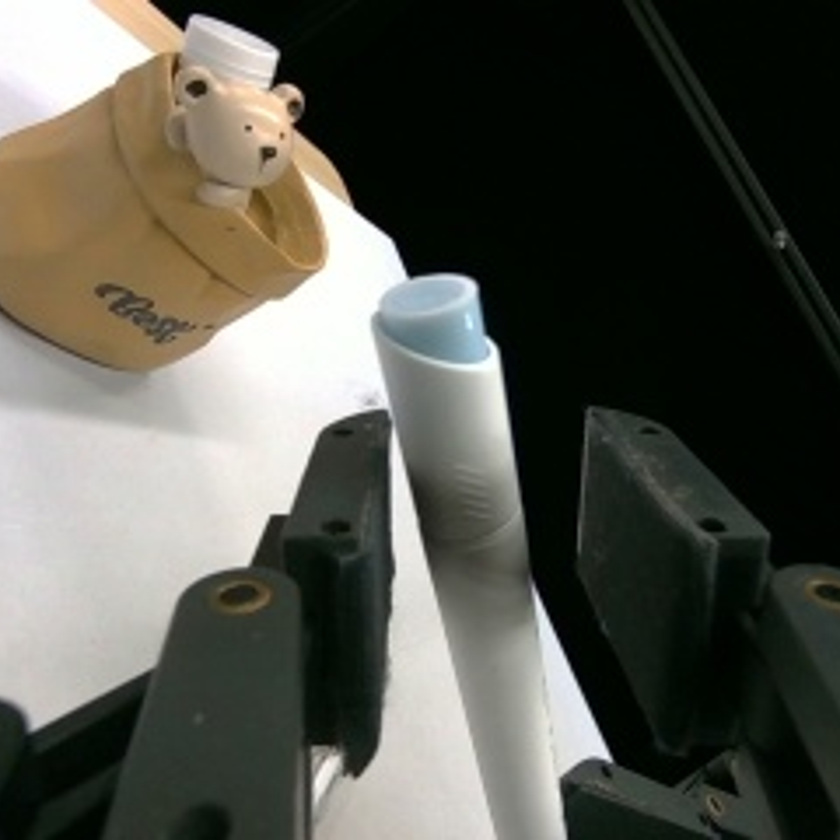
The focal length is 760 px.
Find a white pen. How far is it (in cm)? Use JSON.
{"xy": [435, 344], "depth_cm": 7.8}
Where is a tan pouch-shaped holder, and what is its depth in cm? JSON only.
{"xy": [124, 267], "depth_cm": 21.2}
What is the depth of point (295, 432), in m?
0.351
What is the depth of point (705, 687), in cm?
7.8
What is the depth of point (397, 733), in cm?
31.0
